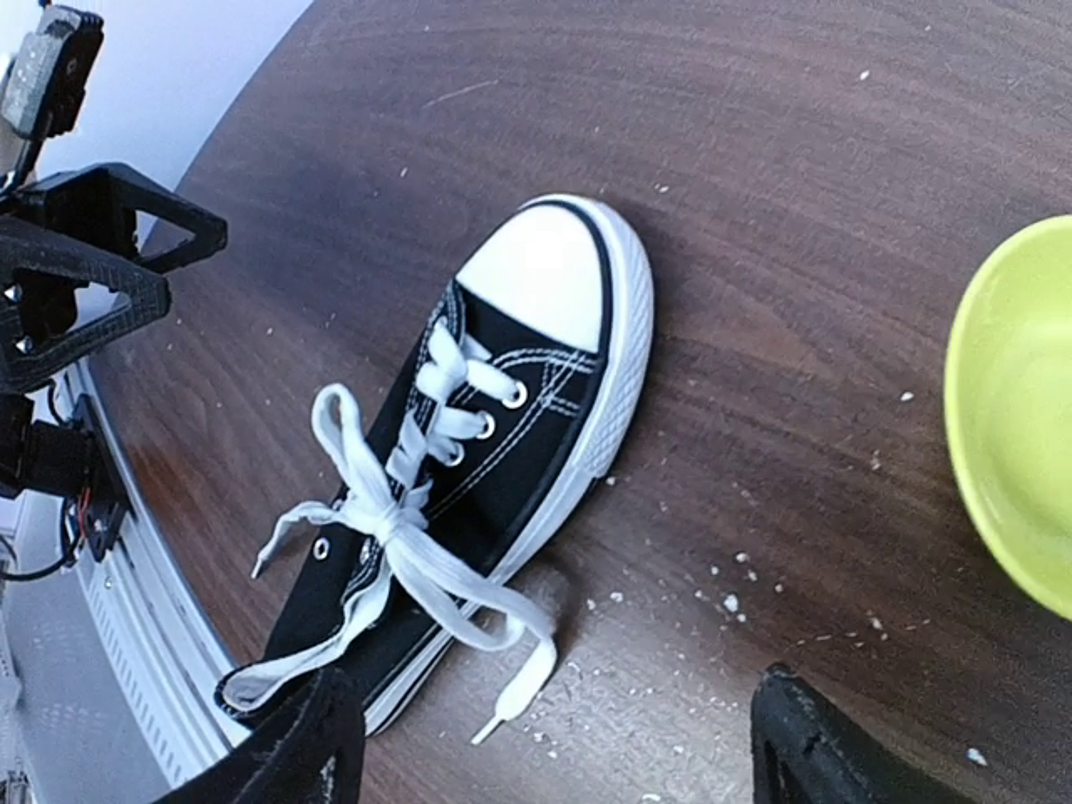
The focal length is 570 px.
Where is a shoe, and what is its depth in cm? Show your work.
Position in the image: (505, 417)
Endpoints: (314, 428), (573, 509)
Apparent size = √((573 − 314)² + (509 − 428)²) = 271 px
Physical size ≈ 9.2 cm
Depth = focal length × physical size / apparent size = 570 × 9.2 / 271 = 19.4 cm
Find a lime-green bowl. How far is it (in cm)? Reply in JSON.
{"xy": [1010, 342], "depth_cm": 13.4}
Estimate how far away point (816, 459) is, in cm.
17.3
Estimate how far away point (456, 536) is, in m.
0.194
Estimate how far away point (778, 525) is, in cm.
17.3
